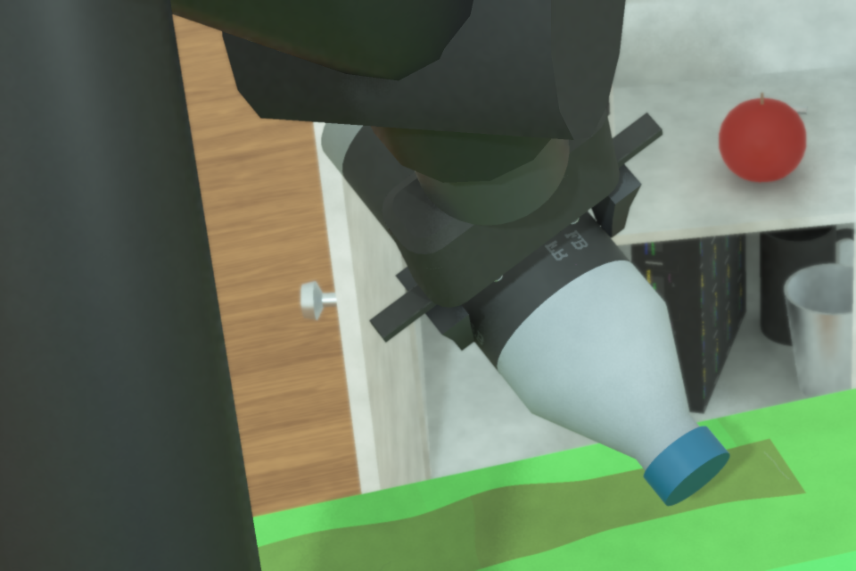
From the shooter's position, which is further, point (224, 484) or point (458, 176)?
point (458, 176)

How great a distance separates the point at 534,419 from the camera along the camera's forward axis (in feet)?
6.39

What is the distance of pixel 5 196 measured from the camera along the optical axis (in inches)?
15.46

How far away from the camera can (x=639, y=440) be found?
768 mm

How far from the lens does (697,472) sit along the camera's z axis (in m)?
0.76

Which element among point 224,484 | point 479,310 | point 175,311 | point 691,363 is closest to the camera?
point 175,311

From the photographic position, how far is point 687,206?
1.78 m

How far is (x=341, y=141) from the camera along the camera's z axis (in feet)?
2.69

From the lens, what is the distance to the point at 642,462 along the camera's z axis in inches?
30.40

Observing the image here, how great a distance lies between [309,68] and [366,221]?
966 millimetres

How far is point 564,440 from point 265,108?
53.70 inches

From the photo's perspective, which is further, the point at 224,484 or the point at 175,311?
the point at 224,484

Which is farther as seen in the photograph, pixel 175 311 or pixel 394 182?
pixel 394 182

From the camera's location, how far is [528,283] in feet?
2.54

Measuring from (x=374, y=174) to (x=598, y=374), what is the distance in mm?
120

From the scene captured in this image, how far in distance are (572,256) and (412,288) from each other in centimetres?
6.6

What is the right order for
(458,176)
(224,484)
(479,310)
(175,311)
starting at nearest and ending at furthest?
1. (175,311)
2. (224,484)
3. (458,176)
4. (479,310)

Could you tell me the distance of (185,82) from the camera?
323.1 centimetres

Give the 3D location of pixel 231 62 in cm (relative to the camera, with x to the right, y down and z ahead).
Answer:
(-5.2, -5.9, 56.2)

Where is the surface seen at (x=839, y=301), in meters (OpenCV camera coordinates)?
(0.381, 0.014, 1.950)

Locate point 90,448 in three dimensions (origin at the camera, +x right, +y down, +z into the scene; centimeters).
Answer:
(-6.8, 3.3, 42.3)
